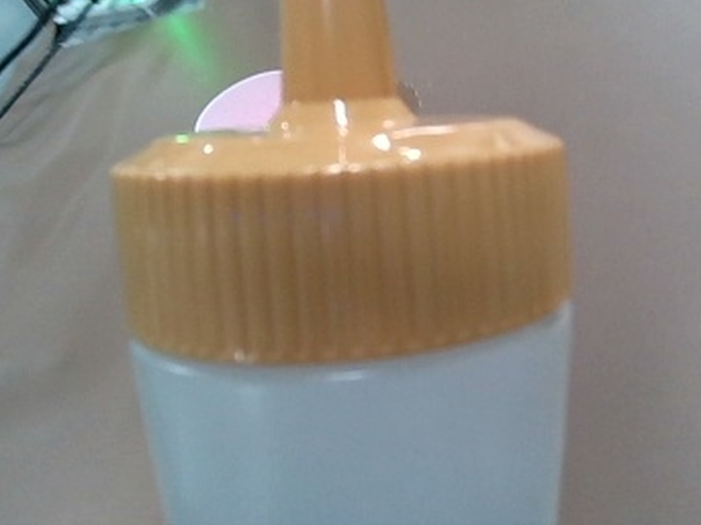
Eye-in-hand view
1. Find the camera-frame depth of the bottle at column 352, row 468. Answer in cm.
8.6
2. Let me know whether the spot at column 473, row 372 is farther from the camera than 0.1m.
No
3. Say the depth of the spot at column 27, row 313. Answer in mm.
668
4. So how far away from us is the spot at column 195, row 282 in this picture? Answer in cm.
8.6
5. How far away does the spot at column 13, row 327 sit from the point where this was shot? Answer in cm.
66.3
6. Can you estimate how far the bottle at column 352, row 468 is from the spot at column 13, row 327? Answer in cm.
63.4
